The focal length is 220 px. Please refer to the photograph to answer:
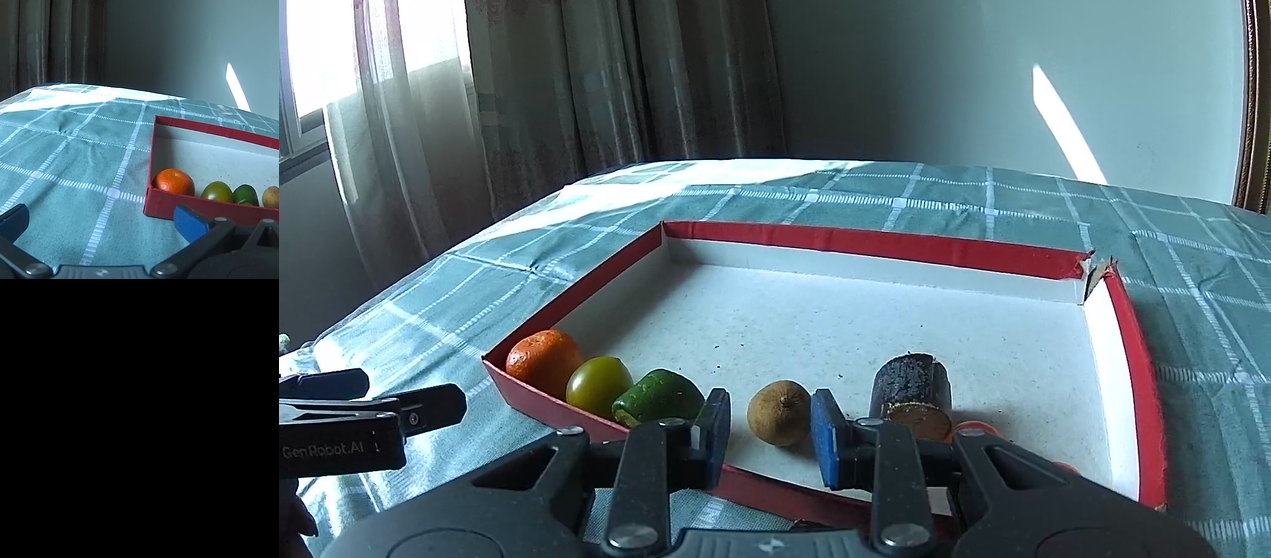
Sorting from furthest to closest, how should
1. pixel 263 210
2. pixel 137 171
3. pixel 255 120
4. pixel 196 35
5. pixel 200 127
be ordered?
pixel 196 35 > pixel 255 120 > pixel 200 127 > pixel 137 171 > pixel 263 210

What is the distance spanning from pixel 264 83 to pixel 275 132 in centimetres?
66.8

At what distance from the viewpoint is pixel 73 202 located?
0.653ft

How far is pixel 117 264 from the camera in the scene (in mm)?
146

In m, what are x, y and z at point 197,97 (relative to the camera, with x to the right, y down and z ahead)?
(0.325, -0.229, 1.177)

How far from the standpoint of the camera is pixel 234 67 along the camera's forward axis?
1041 millimetres

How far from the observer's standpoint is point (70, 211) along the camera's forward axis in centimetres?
18.8

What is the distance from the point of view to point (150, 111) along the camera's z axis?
1.548 ft

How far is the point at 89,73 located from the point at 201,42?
664mm

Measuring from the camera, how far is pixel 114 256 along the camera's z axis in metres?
0.153

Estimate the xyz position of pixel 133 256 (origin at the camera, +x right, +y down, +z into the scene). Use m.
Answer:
(-0.002, 0.091, 0.156)

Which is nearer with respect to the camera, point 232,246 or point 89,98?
point 232,246

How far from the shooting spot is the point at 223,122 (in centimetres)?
49.0

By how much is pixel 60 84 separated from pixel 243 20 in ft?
3.151

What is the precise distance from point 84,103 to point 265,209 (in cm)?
41.3

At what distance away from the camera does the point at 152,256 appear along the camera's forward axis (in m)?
0.157

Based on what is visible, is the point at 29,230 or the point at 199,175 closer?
the point at 29,230

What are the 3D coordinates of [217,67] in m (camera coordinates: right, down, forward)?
(0.425, -0.378, 1.077)

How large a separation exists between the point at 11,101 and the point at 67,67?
55.2 cm

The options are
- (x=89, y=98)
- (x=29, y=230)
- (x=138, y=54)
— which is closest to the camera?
(x=29, y=230)

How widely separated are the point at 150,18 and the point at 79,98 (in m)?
0.857

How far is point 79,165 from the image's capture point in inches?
10.28
